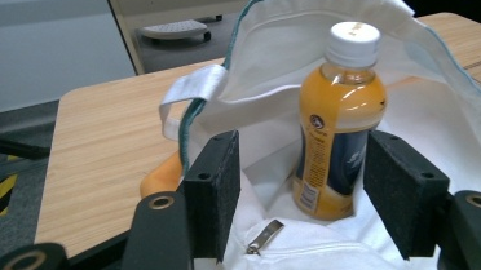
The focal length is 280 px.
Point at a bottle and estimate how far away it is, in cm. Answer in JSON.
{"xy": [343, 94], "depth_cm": 17.7}
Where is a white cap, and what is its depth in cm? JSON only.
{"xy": [354, 36], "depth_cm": 16.1}
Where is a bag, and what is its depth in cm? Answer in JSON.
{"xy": [444, 115], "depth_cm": 28.0}
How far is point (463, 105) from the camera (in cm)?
25.0
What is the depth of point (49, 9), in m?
1.067
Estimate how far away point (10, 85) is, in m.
1.165
